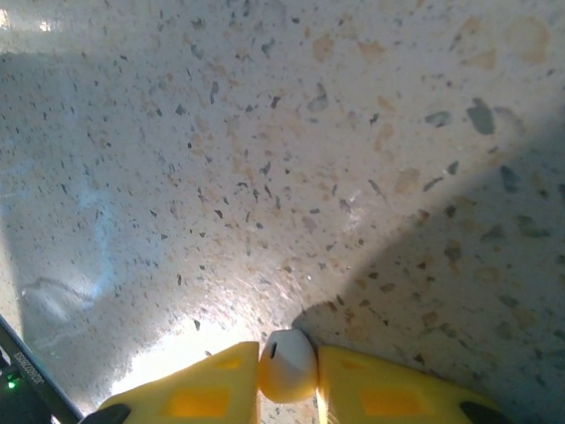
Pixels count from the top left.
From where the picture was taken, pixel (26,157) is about 175 millimeters away.
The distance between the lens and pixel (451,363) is 69 millimeters.
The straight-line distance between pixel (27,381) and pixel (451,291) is 368 millimeters.
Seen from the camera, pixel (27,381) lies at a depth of 316 millimeters.
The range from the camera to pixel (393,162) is 64 millimeters.
